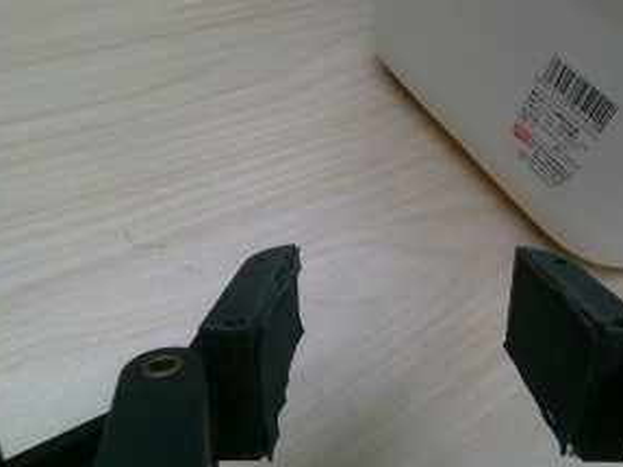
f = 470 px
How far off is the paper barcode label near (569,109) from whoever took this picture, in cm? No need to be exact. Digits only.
14
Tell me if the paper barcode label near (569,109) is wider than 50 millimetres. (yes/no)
no
